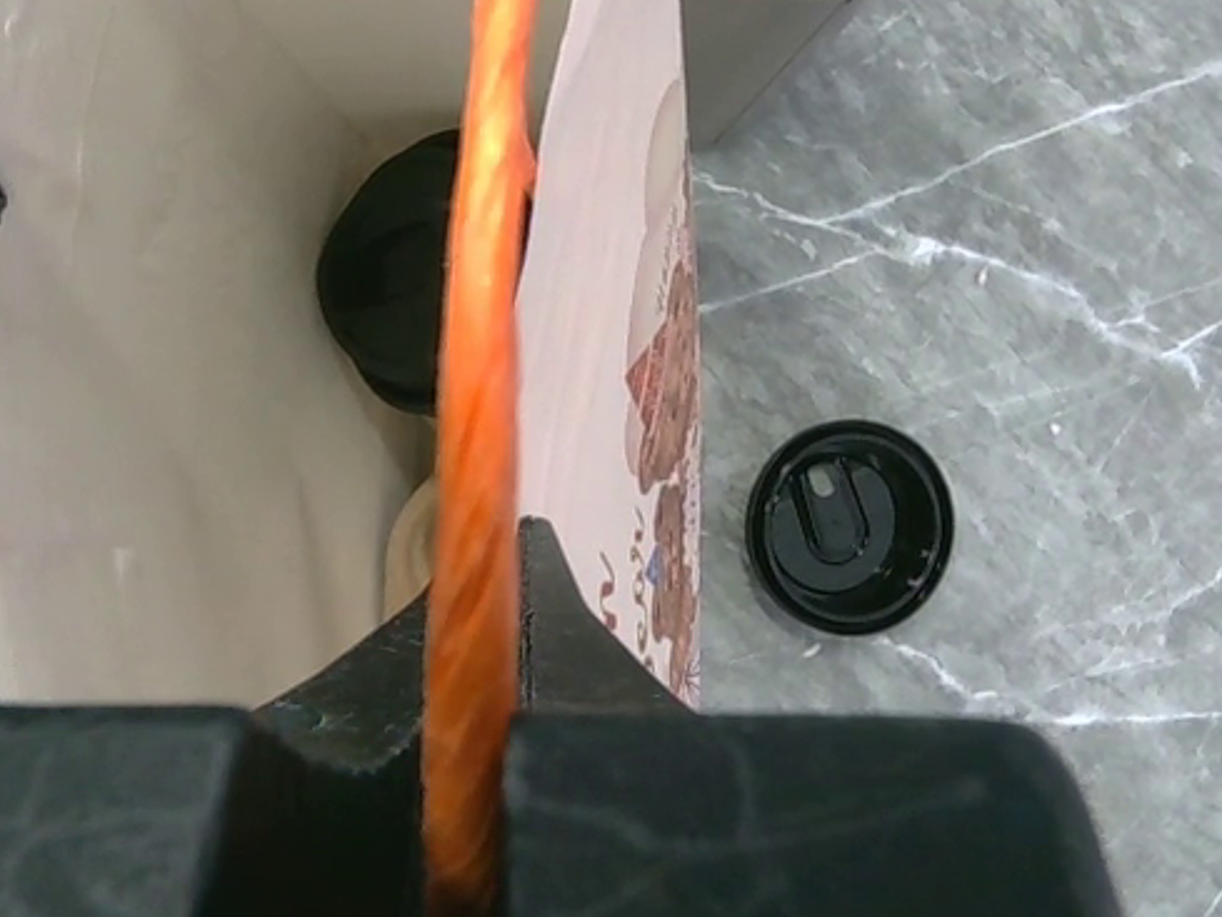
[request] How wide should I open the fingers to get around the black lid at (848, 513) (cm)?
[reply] Approximately 8.9cm.
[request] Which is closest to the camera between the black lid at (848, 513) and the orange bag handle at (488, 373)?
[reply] The orange bag handle.
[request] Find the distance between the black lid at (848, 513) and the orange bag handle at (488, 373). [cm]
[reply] Approximately 38.2cm.
